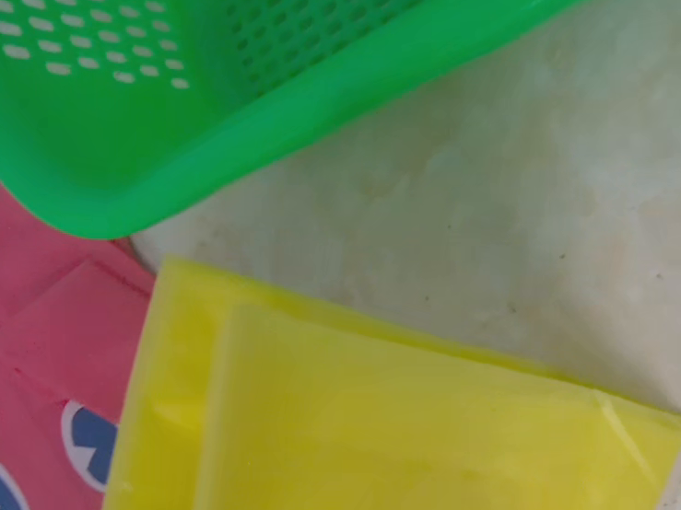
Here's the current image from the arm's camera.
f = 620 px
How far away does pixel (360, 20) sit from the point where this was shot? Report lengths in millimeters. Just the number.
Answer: 270
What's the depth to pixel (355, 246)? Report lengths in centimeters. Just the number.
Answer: 28.6
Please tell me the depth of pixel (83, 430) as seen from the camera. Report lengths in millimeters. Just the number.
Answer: 390
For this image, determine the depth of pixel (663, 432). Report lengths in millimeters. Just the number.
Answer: 206
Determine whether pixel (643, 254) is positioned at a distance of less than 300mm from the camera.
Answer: Yes.
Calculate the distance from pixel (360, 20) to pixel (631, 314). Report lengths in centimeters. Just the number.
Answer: 15.2
